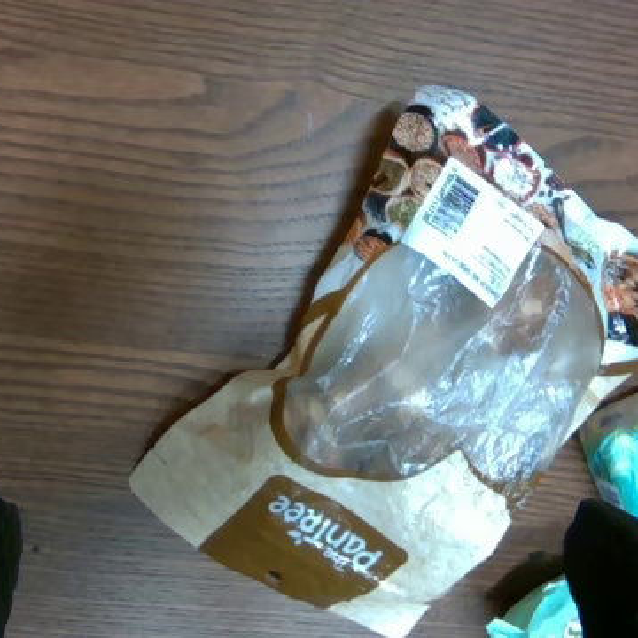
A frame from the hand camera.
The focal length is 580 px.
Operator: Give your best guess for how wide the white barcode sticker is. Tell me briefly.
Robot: It's about 4.5 centimeters across.
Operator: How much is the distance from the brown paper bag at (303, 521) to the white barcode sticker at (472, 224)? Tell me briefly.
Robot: About 13.5 centimeters.
